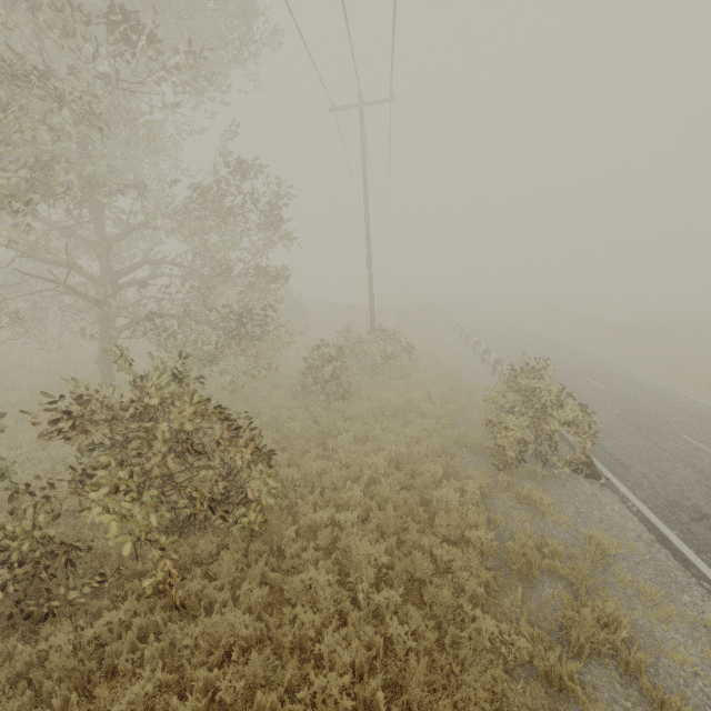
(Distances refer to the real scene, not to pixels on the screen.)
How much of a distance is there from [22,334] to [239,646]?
14.4m

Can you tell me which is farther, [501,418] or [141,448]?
[501,418]

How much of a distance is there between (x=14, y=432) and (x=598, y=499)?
15.4 metres

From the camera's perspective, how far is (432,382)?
15.7 metres

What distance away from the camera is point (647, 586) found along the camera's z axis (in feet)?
19.6

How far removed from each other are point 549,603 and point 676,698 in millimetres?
1648

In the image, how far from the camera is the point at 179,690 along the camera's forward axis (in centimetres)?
456

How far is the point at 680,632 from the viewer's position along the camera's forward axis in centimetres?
537

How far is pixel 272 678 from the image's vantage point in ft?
15.5

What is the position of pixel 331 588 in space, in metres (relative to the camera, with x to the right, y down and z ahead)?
(-0.39, 3.80, 5.80)

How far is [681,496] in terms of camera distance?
8281 mm

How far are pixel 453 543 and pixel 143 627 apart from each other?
17.8 feet

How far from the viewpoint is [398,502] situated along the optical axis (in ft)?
24.0

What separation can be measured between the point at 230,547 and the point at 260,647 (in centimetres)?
199

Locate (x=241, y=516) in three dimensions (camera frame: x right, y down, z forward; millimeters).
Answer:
(-2186, 3082, 6824)

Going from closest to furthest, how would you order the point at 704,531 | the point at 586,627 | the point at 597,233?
the point at 586,627, the point at 704,531, the point at 597,233

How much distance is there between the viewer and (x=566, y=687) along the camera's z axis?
4598 mm

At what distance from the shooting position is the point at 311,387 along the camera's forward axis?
1325 centimetres

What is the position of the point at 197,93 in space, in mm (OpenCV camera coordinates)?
(-4923, -8136, 11055)

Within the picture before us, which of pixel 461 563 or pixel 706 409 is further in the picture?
pixel 706 409

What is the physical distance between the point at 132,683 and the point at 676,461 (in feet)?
41.5

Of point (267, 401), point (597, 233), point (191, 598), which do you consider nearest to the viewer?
point (191, 598)

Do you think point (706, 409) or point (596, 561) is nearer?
point (596, 561)
